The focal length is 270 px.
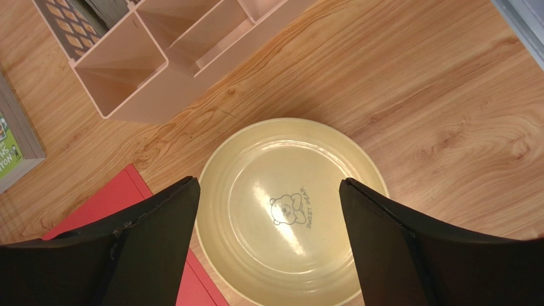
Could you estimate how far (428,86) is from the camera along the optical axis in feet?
0.886

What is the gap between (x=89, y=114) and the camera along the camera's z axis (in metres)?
0.358

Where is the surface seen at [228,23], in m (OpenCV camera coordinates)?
(-0.041, -0.134, 0.284)

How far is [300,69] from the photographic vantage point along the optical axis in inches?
11.71

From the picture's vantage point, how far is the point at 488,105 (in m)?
0.259

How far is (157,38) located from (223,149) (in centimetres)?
12.5

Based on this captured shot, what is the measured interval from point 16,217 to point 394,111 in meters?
0.518

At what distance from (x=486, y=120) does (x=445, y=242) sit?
0.868 ft

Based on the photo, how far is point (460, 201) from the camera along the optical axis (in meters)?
0.265

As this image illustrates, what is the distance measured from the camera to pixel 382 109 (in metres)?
0.280

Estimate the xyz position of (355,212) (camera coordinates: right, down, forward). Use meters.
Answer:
(0.039, 0.027, 0.124)

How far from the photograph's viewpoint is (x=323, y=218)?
0.287 m

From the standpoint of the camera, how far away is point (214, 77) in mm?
306

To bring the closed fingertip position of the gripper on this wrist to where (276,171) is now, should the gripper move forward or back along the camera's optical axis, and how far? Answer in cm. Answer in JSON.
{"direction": "forward", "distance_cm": 14.7}

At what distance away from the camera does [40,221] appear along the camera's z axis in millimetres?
379

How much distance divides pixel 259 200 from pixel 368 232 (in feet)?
0.661

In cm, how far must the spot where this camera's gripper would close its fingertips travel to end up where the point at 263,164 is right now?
15.1

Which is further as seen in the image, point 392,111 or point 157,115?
point 157,115

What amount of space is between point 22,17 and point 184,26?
0.272 meters

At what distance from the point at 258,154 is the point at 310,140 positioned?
5.8cm

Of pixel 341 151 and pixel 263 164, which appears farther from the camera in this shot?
pixel 263 164

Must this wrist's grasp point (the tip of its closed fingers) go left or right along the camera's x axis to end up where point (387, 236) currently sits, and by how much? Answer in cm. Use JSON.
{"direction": "right", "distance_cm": 4.0}

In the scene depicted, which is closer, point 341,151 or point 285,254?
point 341,151

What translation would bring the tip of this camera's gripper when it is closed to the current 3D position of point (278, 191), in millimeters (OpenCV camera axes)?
(12, 25, 147)

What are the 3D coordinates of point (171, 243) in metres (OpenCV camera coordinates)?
(-0.040, 0.038, 0.112)
